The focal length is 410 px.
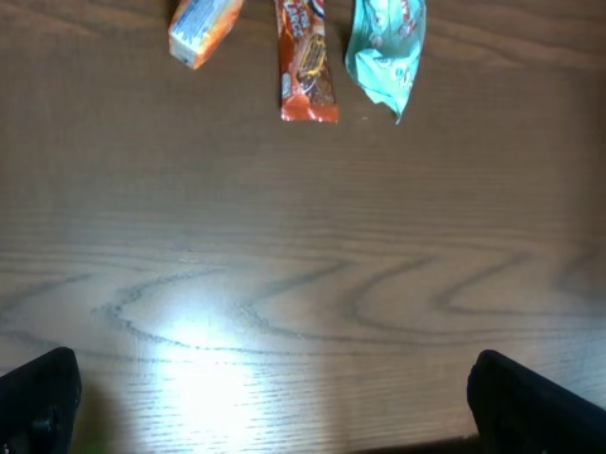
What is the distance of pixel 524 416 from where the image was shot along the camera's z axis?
8.0cm

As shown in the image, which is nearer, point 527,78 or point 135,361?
point 135,361

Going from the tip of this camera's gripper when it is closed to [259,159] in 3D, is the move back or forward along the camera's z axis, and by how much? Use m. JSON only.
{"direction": "forward", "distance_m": 0.245}

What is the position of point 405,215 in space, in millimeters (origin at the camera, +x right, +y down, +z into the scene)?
(93, -11, 385)

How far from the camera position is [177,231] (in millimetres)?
331

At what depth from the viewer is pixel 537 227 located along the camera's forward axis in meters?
0.428

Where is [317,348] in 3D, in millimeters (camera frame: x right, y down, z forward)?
(13, 113, 383)

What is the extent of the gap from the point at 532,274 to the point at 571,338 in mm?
97

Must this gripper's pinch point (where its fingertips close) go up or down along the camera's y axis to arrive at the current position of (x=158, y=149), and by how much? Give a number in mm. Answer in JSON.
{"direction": "up", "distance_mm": 95}

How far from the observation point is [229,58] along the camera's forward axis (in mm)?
320

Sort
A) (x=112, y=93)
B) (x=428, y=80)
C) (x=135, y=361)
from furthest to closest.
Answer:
(x=428, y=80), (x=135, y=361), (x=112, y=93)

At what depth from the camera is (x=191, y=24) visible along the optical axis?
0.260 m

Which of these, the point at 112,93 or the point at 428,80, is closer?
the point at 112,93

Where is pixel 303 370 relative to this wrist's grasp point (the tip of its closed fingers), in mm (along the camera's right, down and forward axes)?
(8, 100, 289)

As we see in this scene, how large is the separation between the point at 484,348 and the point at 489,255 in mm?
99

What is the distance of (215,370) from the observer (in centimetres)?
35.9

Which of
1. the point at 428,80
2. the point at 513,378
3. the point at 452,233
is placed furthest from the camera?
the point at 452,233

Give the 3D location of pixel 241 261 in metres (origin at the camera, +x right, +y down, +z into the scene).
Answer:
(-0.053, 0.030, 0.350)

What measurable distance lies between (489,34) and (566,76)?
9.4 centimetres

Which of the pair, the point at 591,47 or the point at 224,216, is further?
the point at 591,47

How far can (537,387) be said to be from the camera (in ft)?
0.255

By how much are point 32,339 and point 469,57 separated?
17.49 inches

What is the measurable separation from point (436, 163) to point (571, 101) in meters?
0.155

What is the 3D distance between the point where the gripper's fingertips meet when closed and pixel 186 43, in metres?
0.237

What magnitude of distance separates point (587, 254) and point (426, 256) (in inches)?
7.51

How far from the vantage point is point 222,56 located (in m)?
0.318

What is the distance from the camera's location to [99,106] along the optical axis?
29.9 centimetres
